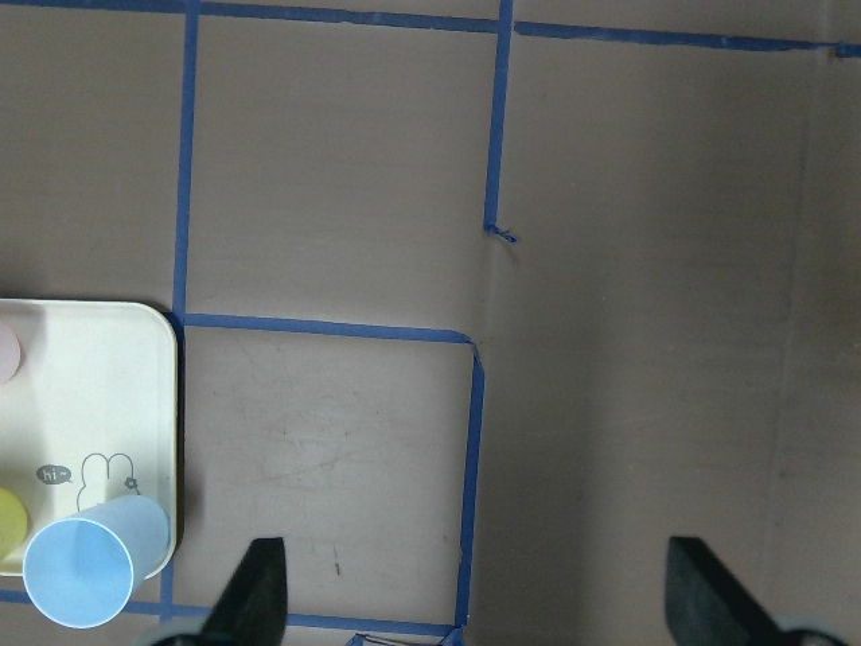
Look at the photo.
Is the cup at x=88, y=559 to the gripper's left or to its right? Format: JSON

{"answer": "left"}

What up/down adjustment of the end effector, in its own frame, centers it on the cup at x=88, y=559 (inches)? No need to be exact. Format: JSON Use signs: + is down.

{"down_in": 6}

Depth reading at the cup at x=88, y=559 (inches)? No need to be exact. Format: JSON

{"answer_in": 19}

